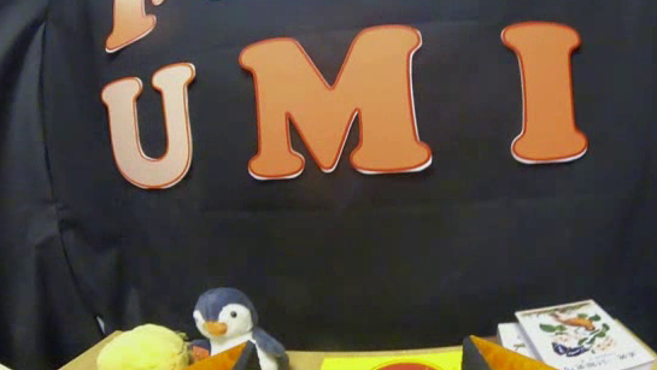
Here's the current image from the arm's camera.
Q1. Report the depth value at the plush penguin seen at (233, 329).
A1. 21.8 inches.

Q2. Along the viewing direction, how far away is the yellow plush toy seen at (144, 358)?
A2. 21.1 inches.

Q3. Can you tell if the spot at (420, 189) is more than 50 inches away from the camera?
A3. No.

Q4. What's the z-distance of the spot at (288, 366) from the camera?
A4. 23.7 inches.

